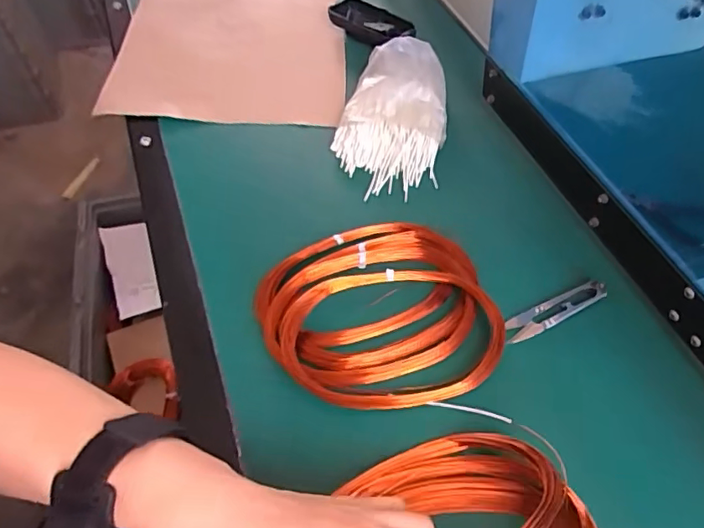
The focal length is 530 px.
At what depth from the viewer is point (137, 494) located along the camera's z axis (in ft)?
0.883

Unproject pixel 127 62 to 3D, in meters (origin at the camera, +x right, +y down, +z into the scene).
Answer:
(-0.241, -0.223, 0.665)

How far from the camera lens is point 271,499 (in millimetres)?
276

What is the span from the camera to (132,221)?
1269mm

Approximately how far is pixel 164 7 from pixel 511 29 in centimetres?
44.0

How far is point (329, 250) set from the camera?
462 mm

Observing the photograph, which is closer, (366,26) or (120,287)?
(366,26)

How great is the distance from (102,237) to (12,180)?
0.727 m

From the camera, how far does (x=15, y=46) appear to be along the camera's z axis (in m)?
1.835

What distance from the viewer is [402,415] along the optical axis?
0.374m

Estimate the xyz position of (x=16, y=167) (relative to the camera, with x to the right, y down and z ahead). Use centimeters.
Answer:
(-97.3, -28.1, 183.0)

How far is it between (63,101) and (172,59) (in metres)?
1.495

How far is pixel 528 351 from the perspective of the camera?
0.393m

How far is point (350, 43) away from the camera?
707mm

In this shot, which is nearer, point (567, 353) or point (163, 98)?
point (567, 353)

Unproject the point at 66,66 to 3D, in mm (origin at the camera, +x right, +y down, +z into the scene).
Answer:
(-1031, -730, 2273)

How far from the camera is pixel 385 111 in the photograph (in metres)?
0.562

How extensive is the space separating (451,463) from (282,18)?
0.635 m

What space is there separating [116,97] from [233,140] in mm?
130

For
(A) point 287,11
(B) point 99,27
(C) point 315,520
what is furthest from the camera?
(B) point 99,27

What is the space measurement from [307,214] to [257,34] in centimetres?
34.0

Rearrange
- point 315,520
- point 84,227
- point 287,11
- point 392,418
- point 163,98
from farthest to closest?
1. point 84,227
2. point 287,11
3. point 163,98
4. point 392,418
5. point 315,520

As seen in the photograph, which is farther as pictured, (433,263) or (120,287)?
(120,287)
